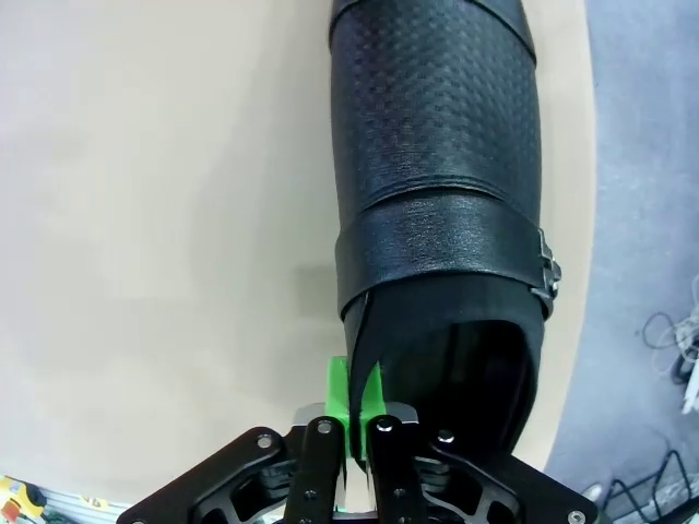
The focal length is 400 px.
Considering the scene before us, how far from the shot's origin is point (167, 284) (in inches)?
7.92

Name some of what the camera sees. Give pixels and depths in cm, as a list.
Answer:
- black shoe (441, 186): 10.7 cm
- tan table (153, 218): 18.7 cm

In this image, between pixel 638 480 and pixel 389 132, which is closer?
pixel 389 132

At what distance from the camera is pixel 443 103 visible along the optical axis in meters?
0.11

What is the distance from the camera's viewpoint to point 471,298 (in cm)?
10.0

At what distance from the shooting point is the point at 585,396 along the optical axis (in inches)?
55.75

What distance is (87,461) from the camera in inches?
10.57

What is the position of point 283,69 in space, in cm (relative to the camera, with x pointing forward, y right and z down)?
(16.0, -3.0, -9.0)

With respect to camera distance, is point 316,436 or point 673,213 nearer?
point 316,436

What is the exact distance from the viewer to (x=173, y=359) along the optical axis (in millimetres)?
221

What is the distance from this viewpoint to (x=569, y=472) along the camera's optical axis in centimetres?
162.5

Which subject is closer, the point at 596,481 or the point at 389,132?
the point at 389,132

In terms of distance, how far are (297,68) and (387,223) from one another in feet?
0.32

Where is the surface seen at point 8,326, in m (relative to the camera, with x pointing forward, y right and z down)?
(0.213, -0.254, 0.042)

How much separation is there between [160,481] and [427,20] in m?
0.36

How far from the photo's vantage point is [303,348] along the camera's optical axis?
0.22 metres

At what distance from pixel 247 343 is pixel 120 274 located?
83 millimetres

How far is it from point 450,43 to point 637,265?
1.49m
